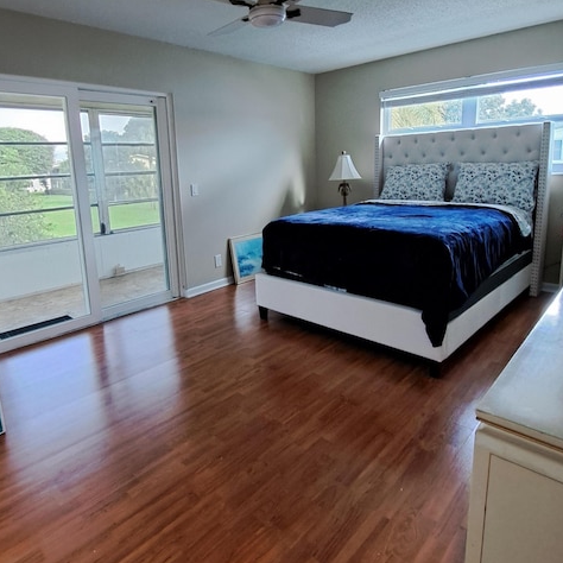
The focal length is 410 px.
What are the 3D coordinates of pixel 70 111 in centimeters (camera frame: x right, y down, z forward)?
(-164, -133, 298)

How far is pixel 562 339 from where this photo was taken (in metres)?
1.06

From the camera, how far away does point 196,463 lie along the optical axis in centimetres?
190

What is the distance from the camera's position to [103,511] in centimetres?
165

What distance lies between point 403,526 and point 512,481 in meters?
1.01

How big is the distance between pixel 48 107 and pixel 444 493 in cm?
344

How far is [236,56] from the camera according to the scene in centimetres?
407

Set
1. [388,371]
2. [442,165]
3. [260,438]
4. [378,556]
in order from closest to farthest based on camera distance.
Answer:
[378,556] < [260,438] < [388,371] < [442,165]

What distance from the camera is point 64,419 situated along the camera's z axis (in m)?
2.20

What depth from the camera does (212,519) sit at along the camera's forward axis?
1.62 meters

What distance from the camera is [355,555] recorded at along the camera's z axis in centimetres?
150

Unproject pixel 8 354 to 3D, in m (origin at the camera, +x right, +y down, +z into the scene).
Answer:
(-2.00, 0.53, 2.93)

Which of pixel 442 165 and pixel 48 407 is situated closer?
pixel 48 407

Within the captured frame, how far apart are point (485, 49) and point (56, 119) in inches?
152

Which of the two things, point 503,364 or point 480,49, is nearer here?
point 503,364

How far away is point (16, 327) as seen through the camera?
325 centimetres

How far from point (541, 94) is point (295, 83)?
2.55m

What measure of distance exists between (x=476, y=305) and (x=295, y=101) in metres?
3.35

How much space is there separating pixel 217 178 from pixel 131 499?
10.4 feet

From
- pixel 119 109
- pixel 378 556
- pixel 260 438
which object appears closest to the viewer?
pixel 378 556

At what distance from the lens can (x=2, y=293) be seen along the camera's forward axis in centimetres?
349

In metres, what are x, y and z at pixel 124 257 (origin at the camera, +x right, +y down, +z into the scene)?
(-1.70, -0.27, 4.32)

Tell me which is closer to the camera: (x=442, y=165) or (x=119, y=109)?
(x=119, y=109)
